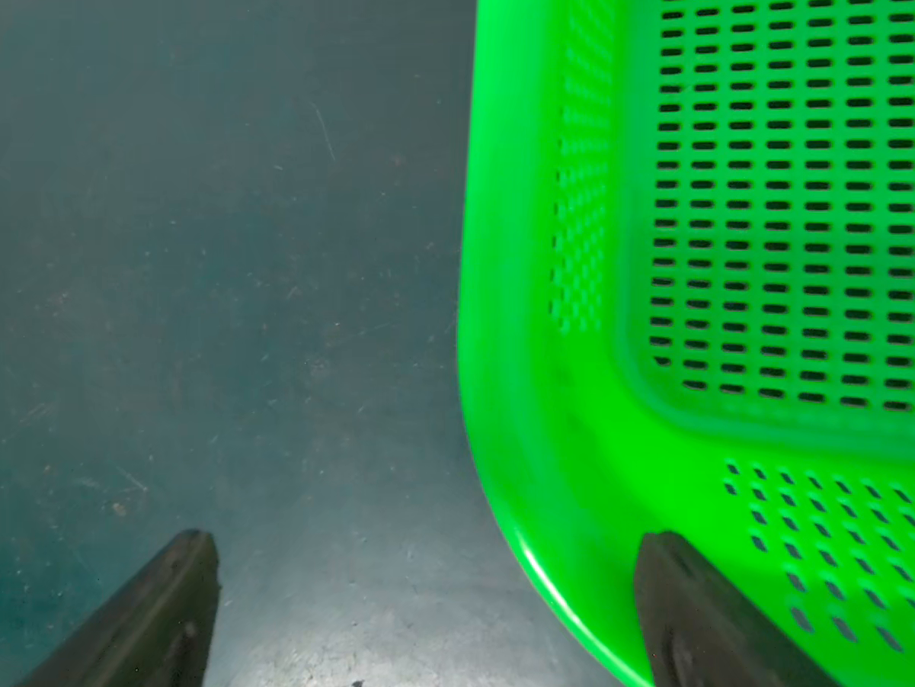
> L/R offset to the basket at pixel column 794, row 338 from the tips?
Right 0.126 m.
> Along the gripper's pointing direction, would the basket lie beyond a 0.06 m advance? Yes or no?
Yes.
